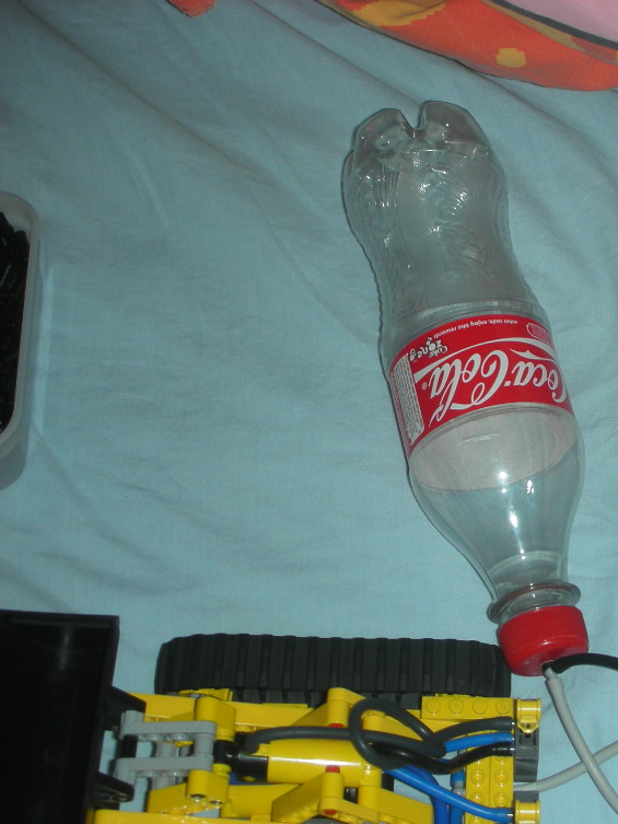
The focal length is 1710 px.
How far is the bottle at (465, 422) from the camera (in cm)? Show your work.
Edge pixels: (397, 108), (529, 676)
Actual size ~ 21.8 cm
Size in pixels = sqrt((529 - 397)**2 + (676 - 108)**2) = 583 px
Depth = focal length * actual size / size in pixels = 1710 * 21.8 / 583 = 63.9 cm
